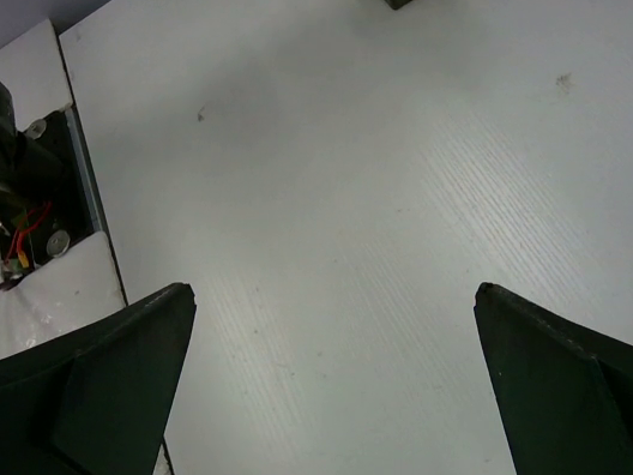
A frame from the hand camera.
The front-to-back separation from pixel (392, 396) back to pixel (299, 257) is 7 centimetres.
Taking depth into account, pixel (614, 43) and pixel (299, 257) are 32 centimetres apart.
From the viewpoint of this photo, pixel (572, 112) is 38 centimetres away.
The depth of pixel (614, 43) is 38 centimetres.
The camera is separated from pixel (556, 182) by 36 centimetres.
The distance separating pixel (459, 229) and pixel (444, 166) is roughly 6 centimetres.
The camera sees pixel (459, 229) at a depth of 37 centimetres.
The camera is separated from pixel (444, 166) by 40 centimetres.
